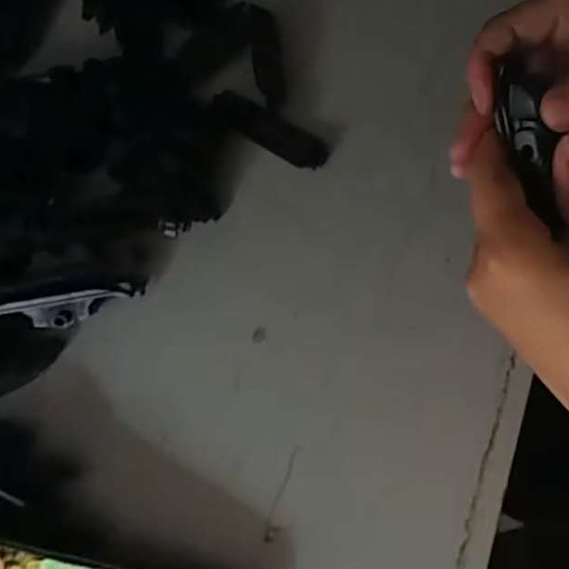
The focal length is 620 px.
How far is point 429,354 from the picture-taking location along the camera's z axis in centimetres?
31.1

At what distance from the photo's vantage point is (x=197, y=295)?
35.4 cm

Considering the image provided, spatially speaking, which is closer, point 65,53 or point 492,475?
point 492,475

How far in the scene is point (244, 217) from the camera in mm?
354

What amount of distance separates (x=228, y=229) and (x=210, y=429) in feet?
0.322

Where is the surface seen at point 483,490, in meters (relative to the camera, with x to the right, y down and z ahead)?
(0.090, 0.091, 0.293)

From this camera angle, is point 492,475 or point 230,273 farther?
point 230,273

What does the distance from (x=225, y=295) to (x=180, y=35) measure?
0.166 m

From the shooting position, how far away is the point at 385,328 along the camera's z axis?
0.320 metres

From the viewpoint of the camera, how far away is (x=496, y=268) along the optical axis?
213 mm

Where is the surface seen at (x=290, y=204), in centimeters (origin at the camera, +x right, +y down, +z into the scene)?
(0.4, -4.5, 34.7)

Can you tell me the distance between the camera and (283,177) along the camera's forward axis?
35.1 cm

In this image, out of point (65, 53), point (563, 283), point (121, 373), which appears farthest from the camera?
point (65, 53)

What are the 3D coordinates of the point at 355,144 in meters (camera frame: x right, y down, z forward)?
(0.038, -0.078, 0.339)

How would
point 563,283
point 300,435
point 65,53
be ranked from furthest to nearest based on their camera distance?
point 65,53
point 300,435
point 563,283

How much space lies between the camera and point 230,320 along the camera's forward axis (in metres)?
0.347

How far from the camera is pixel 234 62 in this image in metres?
0.369

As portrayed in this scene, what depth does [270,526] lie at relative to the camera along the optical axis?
319 millimetres

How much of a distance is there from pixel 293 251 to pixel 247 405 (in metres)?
0.077

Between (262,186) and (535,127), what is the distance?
0.562 feet

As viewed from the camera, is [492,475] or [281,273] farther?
[281,273]

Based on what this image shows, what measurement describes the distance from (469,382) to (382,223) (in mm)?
90

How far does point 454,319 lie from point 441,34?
0.163 metres
